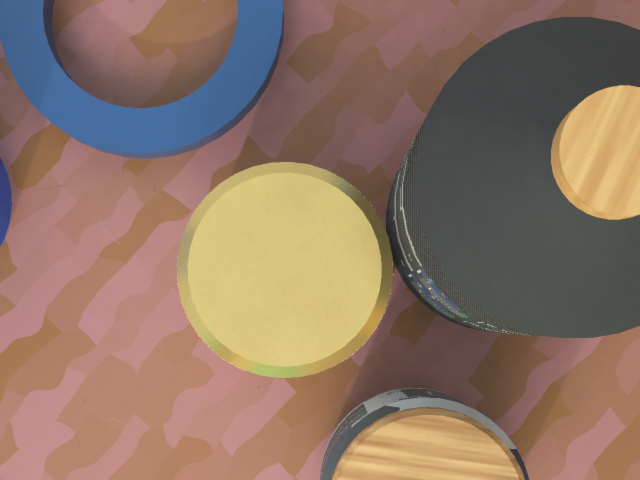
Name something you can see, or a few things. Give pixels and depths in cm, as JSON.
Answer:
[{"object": "bottle", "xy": [529, 185], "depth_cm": 44.7}]

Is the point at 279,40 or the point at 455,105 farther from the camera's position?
the point at 279,40

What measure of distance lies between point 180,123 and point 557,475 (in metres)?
0.204

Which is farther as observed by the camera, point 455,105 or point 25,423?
point 25,423

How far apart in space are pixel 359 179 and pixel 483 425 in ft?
0.488

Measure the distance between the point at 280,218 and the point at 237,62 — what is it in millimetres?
110

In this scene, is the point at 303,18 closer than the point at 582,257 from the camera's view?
No

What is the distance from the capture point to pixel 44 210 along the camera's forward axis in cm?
72.7

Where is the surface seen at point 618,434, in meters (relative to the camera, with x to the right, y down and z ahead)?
(0.119, 0.078, 0.723)

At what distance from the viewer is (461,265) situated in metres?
0.486

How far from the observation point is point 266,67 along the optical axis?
2.313 ft

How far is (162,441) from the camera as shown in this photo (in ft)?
2.372

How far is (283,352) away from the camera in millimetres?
615

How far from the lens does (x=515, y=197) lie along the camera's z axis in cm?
45.4

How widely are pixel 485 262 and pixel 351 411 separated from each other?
0.812 ft

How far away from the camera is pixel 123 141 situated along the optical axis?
0.704 meters

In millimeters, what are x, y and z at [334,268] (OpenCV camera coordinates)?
(5, 10, 616)

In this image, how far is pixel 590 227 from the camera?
0.442 meters
